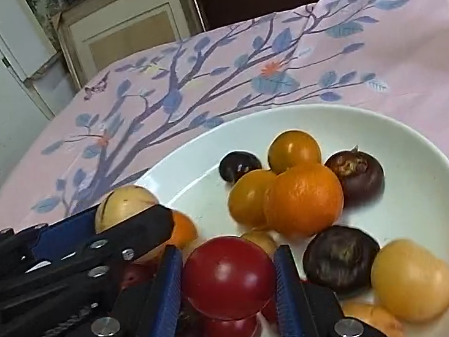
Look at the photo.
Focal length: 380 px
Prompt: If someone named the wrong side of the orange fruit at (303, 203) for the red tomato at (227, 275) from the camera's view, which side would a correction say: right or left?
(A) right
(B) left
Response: B

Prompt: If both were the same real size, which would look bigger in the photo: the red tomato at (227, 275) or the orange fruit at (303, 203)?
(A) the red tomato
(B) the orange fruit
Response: A

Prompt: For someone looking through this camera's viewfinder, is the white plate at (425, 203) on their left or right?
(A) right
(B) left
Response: A

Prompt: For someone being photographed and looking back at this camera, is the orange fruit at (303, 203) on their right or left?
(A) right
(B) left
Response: B

